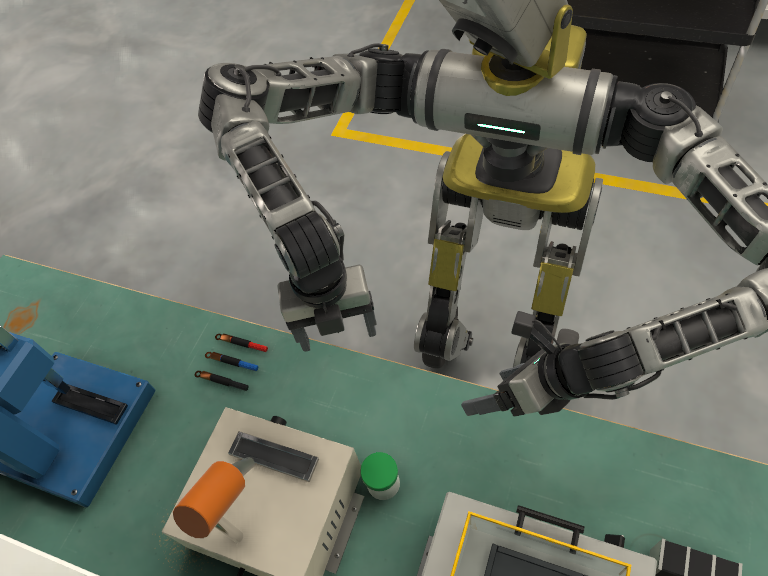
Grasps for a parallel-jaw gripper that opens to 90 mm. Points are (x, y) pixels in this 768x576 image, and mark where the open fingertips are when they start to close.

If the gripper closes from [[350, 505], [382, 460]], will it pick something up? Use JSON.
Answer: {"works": false, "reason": "finger_hits_object"}

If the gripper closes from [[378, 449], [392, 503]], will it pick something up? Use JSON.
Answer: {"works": true}

